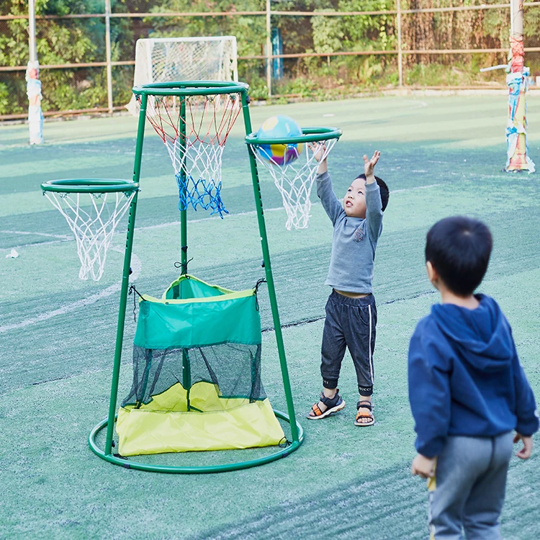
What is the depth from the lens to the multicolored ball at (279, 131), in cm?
398.6
